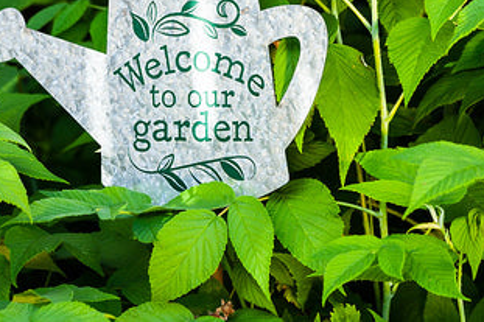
Input: the serrated leaf at x=347, y=101, width
In centimetres, please. Round it.
Output: 5
Input: How much jaw opening does the watering can handle at x=305, y=63 require in centimetres? Round it.
Output: 5
Input: Give the true size of the serrated leaf at x=347, y=101 along its longest axis. In centimetres, please. Round it.
Output: 11
Input: Work out how far the serrated leaf at x=347, y=101 is from the metal watering can sign at x=178, y=86. In centimetres, please. Round it.
Output: 14
Input: What's the camera's distance to the watering can spout at x=53, y=67 in centimetres? Round it.
Output: 134
Input: Measure how far the watering can spout at x=53, y=67 and the watering can handle at x=305, y=63 are from each other. In centimetres, please. Round it.
Output: 22
Input: How far does the watering can handle at x=305, y=63 extend at its longest in centimetres? Round it.
Output: 11
